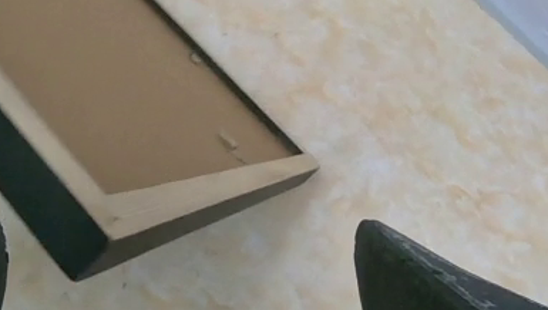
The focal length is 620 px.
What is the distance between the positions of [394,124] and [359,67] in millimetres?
61

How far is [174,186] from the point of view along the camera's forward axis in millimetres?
234

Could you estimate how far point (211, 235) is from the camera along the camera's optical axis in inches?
18.06

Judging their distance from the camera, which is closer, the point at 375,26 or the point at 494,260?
the point at 494,260

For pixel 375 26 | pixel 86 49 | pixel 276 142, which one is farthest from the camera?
pixel 375 26

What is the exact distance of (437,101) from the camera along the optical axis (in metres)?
0.571

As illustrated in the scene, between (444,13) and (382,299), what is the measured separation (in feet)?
1.755

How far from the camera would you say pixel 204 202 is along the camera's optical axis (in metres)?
0.242

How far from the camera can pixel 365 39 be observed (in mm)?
580

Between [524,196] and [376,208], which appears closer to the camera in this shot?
[376,208]

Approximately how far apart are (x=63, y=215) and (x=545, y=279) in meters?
0.454

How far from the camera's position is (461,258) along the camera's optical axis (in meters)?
0.509

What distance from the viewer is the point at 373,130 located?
539 millimetres

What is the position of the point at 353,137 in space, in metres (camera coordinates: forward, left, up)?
(0.531, -0.065, 0.015)

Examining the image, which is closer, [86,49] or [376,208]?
[86,49]

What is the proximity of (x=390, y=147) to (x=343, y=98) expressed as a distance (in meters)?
0.057

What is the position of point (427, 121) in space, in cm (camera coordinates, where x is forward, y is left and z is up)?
(55.8, -13.2, 2.9)

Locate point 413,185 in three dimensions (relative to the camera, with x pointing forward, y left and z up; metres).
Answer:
(0.525, -0.113, -0.025)

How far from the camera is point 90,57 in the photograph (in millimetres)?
304

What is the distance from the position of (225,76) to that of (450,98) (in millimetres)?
206

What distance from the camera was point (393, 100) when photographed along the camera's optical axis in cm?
55.8

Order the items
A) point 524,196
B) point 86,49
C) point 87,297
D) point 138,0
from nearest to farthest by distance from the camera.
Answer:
1. point 86,49
2. point 87,297
3. point 138,0
4. point 524,196

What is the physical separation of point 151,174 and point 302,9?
359mm
